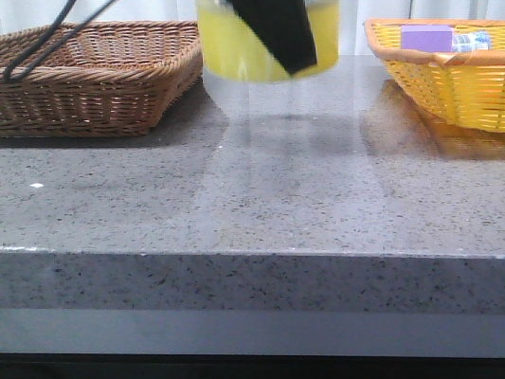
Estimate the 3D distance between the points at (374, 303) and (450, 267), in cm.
4.6
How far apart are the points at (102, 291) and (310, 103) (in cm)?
64.9
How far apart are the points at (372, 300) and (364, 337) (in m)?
0.048
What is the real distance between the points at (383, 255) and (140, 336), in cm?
16.5
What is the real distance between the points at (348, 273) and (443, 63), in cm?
16.4
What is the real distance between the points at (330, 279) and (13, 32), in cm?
84.5
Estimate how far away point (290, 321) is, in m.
0.292
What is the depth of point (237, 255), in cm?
25.2
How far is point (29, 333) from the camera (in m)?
0.297
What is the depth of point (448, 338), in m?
0.295
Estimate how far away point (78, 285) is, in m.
0.260
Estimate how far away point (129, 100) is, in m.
0.381
